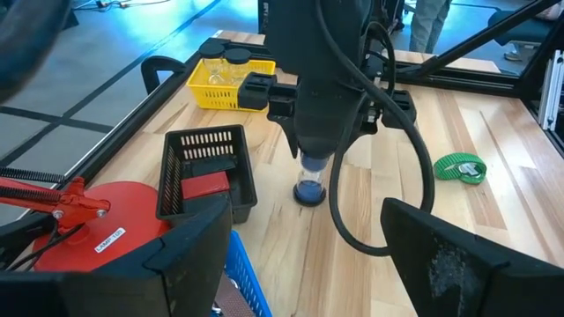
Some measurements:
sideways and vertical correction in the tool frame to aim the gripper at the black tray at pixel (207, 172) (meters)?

It's 0.121 m left and 0.100 m down in the gripper's frame.

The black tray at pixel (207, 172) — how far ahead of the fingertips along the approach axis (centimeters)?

Close to 28.5 cm.

